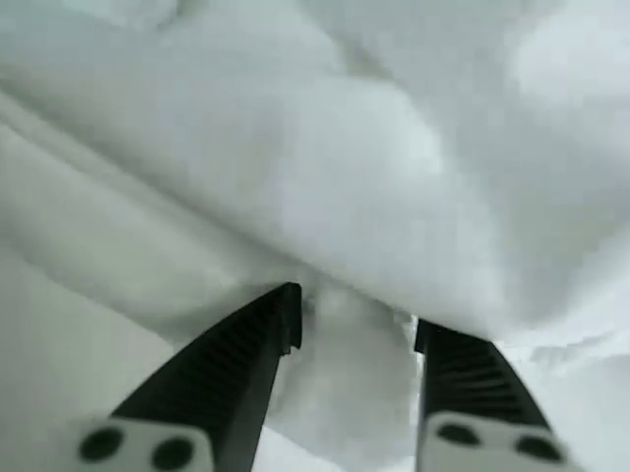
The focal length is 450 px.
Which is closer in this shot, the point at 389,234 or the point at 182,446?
the point at 182,446

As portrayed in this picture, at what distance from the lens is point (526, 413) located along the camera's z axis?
0.093 metres

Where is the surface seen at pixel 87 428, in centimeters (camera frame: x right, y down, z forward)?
(-4.2, 3.8, 8.5)

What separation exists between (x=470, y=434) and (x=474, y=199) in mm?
75

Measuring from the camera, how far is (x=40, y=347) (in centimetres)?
13.1

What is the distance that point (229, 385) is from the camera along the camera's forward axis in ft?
0.344

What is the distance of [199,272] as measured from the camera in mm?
150

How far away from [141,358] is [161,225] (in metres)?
0.042

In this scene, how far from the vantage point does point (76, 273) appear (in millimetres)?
129

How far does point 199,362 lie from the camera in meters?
0.112

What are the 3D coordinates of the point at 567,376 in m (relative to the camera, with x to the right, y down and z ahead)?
(0.085, 0.048, 0.148)

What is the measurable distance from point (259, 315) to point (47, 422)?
0.240 feet

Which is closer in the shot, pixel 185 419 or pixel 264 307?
pixel 185 419

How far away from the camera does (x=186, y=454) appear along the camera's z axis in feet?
0.267

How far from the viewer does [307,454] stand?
0.150 metres

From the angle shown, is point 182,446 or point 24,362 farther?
point 24,362

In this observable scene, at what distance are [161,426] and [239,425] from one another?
1.9 centimetres

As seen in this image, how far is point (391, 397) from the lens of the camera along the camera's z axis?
0.150 meters

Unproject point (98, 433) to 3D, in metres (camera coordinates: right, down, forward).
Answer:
(-0.040, 0.038, 0.084)

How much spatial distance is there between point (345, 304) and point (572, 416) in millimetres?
82

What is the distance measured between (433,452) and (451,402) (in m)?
0.018
